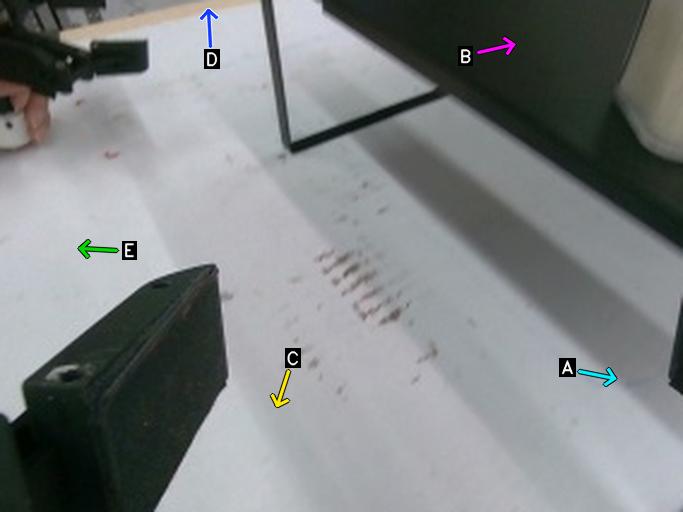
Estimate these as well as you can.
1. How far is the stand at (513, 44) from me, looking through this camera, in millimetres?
232 mm, roughly.
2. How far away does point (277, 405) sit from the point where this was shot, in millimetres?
Estimated at 278 mm.
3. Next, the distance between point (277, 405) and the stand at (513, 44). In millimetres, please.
Straight line: 212 mm.
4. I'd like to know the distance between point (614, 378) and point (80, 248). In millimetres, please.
roughly 343 mm
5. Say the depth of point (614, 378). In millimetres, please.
Estimated at 273 mm.
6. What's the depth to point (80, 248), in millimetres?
Its depth is about 366 mm.
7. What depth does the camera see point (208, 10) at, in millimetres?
The camera is 629 mm from point (208, 10).
